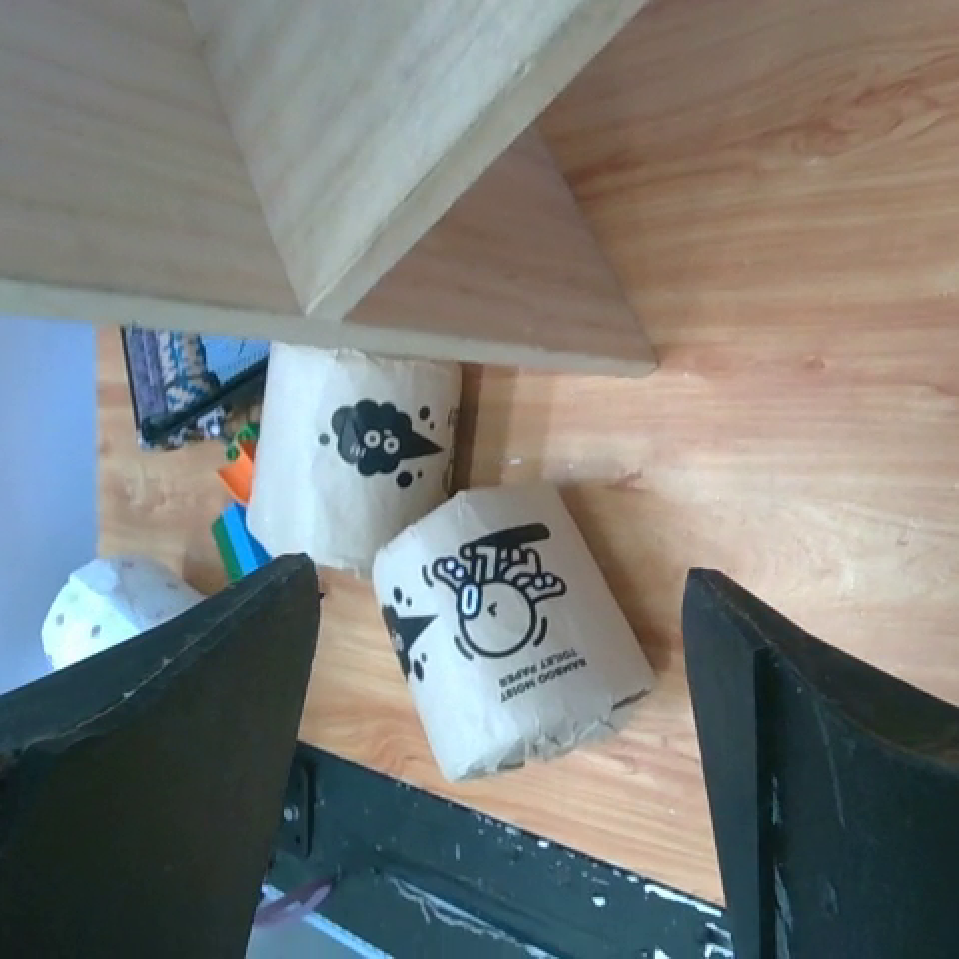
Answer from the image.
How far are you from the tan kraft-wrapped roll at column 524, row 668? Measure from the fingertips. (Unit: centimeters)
23.3cm

